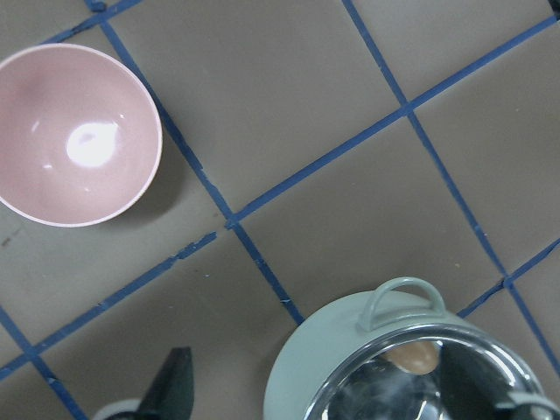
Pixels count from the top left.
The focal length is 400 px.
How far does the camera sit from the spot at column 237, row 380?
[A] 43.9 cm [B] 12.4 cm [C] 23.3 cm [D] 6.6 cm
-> A
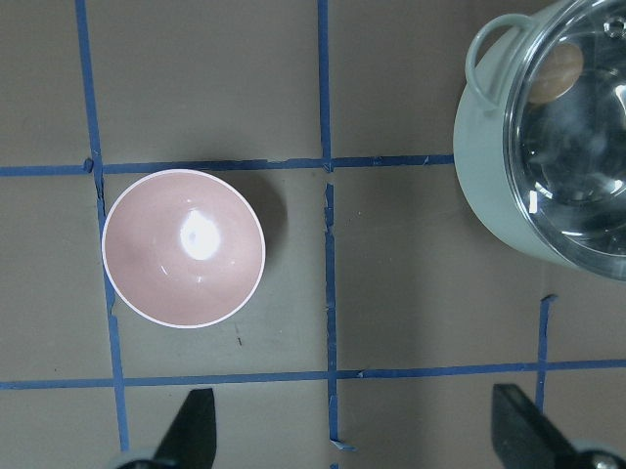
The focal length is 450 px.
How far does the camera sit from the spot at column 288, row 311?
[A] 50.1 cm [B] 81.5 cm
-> A
